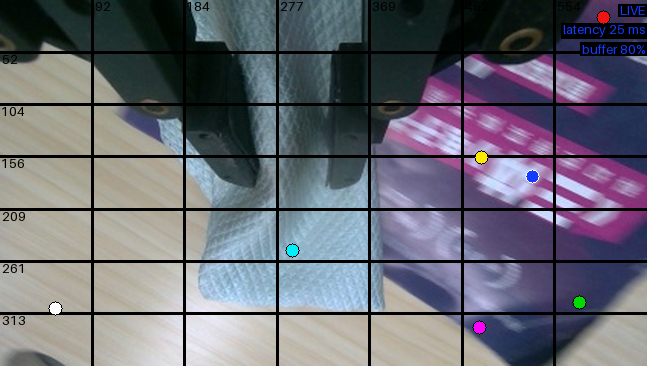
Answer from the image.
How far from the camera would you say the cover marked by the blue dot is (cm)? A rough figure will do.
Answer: 12 centimeters
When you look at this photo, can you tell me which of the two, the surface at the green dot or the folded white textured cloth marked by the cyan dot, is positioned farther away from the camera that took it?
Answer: the surface at the green dot
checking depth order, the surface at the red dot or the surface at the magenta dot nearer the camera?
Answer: the surface at the red dot
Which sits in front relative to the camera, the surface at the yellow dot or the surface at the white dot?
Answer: the surface at the yellow dot
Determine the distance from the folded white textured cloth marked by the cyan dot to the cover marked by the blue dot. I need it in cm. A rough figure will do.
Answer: 9 centimeters
